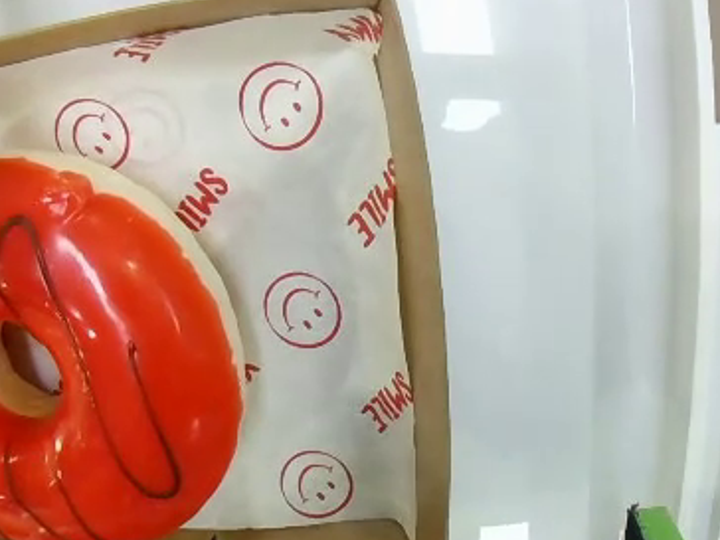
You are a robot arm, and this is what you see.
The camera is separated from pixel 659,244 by 14.1 centimetres.
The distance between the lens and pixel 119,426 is 12.9 centimetres.
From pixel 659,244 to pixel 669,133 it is 2.3 centimetres.
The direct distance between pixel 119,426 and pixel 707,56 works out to 13.2 centimetres.
